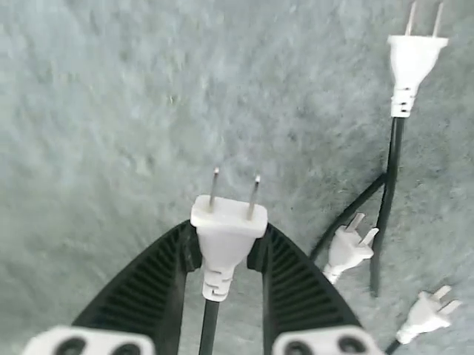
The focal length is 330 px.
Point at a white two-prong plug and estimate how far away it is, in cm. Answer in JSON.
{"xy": [228, 220], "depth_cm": 11.8}
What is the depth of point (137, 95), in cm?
17.3
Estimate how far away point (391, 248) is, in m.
0.221
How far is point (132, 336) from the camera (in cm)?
7.6
